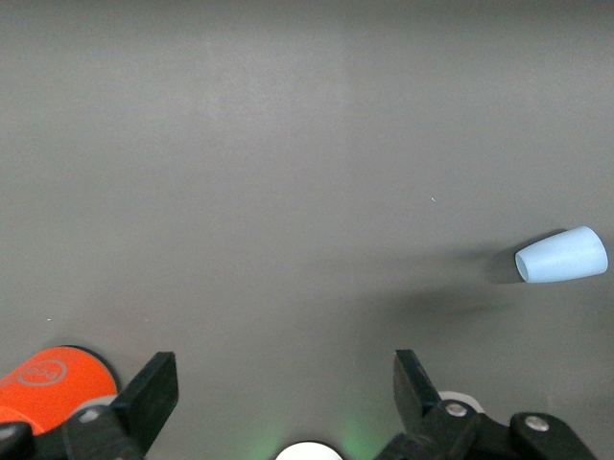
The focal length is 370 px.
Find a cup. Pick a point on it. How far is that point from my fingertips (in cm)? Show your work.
Where the fingertips would meet: pixel (286, 374), depth: about 16.4 cm
Cup: pixel (572, 254), depth: about 57.6 cm
Ahead = object depth - fingertip depth = 57.6 - 16.4 = 41.2 cm
Right of the fingertips: about 42.0 cm
Down from the fingertips: about -3.0 cm
Straight-line distance = sqrt(ahead^2 + right^2 + down^2) = sqrt(41.2^2 + 42.0^2 + (-3.0)^2) = 58.9 cm
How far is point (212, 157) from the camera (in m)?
0.61
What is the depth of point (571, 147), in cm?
59.1
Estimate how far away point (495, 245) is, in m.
0.63
